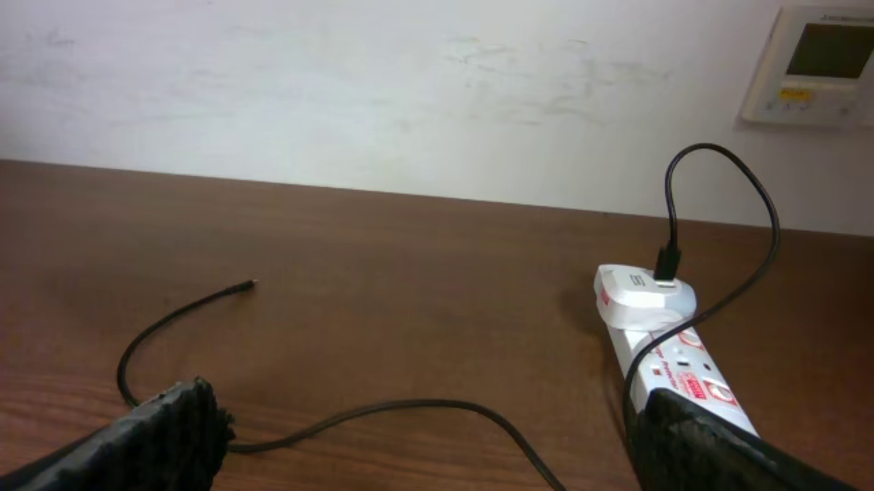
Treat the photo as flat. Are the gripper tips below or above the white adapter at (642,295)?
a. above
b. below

b

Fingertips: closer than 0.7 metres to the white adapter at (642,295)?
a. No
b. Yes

b

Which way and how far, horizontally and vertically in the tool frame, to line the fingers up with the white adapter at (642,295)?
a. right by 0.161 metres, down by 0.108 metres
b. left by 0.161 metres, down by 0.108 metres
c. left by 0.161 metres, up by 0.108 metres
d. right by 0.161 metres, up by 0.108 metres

a

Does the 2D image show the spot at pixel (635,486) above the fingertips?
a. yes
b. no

b

